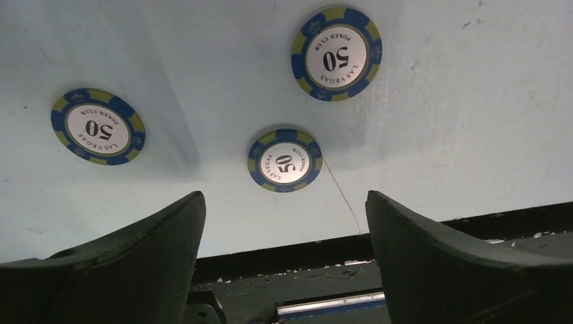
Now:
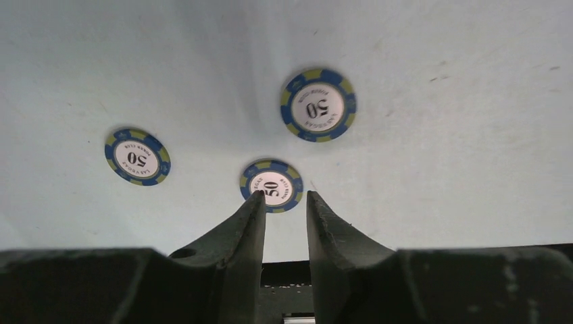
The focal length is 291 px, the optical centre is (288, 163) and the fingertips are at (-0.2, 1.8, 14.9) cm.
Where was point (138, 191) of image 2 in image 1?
[102, 173]
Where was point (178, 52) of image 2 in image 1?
out of view
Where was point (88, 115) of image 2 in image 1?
[23, 68]
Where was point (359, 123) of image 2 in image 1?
[380, 78]
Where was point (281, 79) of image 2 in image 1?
[295, 19]
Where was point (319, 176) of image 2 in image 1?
[332, 143]
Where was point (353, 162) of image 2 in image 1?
[368, 125]
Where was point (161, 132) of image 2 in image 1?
[133, 92]
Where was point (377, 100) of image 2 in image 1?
[403, 49]
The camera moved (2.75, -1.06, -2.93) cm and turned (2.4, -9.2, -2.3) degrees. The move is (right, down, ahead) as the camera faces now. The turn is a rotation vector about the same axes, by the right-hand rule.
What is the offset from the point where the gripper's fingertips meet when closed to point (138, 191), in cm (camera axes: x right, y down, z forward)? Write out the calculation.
Same point in image 1: (102, 173)
Lens distortion: small
With the camera's turn undone = (102, 173) rotated by (-2.4, 9.2, 2.3) degrees = (161, 178)
Parallax in x = 161 − 138 = 23 px
Pixels from centre = 161 − 288 = -127 px
Depth = (focal length × move right − pixels from centre × move ahead) ÷ parallax = (291 × 2.75 − (-127) × (-2.93)) ÷ 23 = (800.25 − 372.11) ÷ 23 = 428.14 ÷ 23 = 18.6 cm
Right of the camera = (x − centre x) × depth ÷ focal length = (138 − 288) × 18.6 ÷ 291 = -9.6 cm
Down from the camera = (y − centre y) × depth ÷ focal length = (191 − 163) × 18.6 ÷ 291 = 1.8 cm
From the fingertips = (right, down, depth) − fingertips = (-9.6, 1.8, 18.6) − (-0.2, 1.8, 14.9) = (-9.4, 0.0, 3.7) cm
Is that point where the fingertips would close? no
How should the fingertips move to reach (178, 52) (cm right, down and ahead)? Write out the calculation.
Same point in image 1: out of view, so can't triangulate
Estimated depth ≈ 14.4 cm
Right of the camera = (x − centre x) × depth ÷ focal length = (178 − 288) × 14.4 ÷ 291 = -5.4 cm
Down from the camera = (y − centre y) × depth ÷ focal length = (52 − 163) × 14.4 ÷ 291 = -5.5 cm
From the fingertips = (right, down, depth) − fingertips = (-5.4, -5.5, 14.4) − (-0.2, 1.8, 14.9) = (-5.2, -7.3, -0.5) cm
Is that point where the fingertips would close? no
